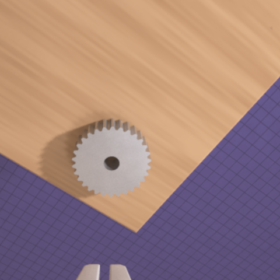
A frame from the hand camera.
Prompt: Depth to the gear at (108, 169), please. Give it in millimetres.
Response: Roughly 202 millimetres

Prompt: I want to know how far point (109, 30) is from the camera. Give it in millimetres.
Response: Roughly 183 millimetres

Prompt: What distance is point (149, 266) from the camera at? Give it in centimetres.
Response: Roughly 149.4 centimetres

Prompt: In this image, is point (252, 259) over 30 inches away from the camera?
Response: Yes

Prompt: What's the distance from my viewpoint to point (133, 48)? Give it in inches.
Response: Roughly 7.4 inches

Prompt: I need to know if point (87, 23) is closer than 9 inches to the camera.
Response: Yes

